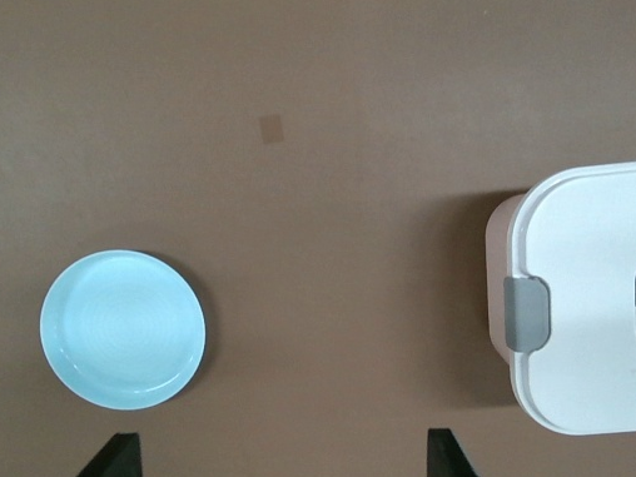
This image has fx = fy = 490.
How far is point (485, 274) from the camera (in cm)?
56.0
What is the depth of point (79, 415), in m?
0.577
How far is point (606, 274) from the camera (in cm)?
40.4
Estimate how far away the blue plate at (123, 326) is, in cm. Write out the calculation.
Physical span ≈ 18.8 cm
Edge pixels: (40, 329), (204, 329)
Apparent span = 204 − 40 = 164 px
Depth = focal length × physical span ÷ apparent span = 490 × 18.8 ÷ 164 = 56.2 cm
